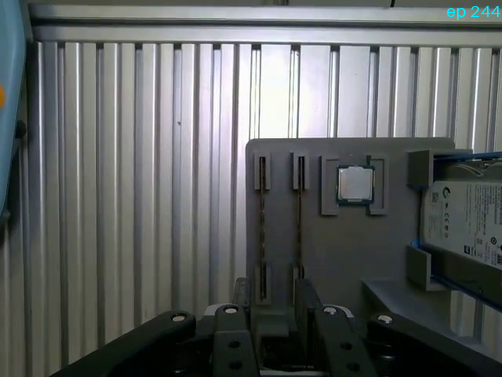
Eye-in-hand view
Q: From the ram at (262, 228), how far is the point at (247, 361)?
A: 22.6 cm.
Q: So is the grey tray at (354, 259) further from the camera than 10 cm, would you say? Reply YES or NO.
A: YES.
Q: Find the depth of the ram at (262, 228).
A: 30.7 cm.
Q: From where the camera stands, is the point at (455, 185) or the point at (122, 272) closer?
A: The point at (455, 185).
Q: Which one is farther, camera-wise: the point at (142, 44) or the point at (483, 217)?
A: The point at (142, 44).
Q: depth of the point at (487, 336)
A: 31.7 cm.
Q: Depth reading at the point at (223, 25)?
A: 31.1 cm.
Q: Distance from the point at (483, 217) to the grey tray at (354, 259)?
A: 12.0 cm.
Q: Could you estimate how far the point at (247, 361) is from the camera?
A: 8.2 cm.
